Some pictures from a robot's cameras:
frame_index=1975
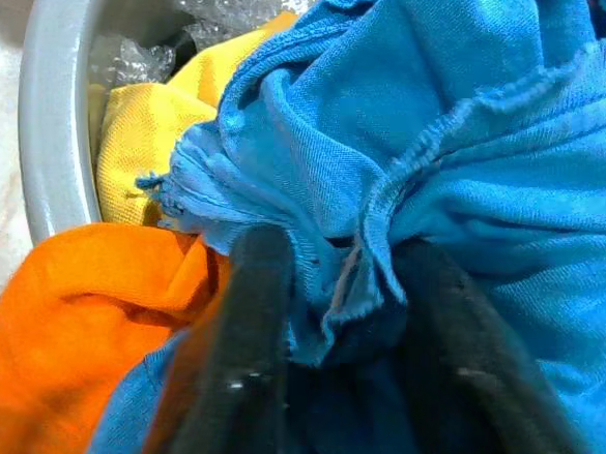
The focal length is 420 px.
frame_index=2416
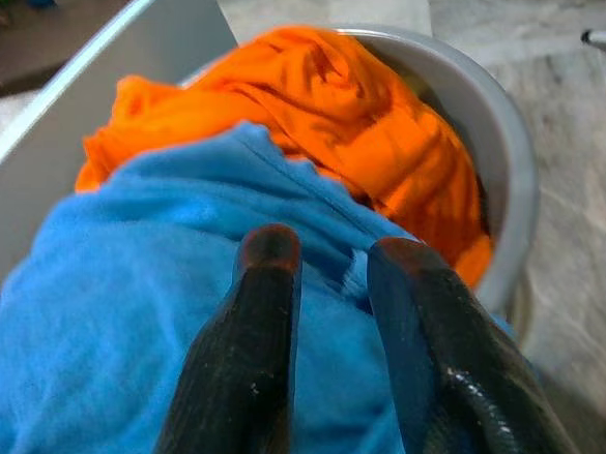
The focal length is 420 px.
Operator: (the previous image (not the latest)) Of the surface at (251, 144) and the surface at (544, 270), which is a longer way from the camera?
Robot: surface at (251, 144)
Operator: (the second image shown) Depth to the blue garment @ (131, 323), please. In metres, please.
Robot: 0.146
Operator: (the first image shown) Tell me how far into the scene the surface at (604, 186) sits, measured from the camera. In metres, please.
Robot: 0.079
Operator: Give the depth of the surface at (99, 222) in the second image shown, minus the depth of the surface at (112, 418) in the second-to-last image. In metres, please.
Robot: 0.118
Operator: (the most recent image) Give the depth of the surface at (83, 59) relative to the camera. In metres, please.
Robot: 0.349
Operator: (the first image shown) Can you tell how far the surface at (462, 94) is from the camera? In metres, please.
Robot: 0.084
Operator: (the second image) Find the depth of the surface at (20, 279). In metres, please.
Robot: 0.196
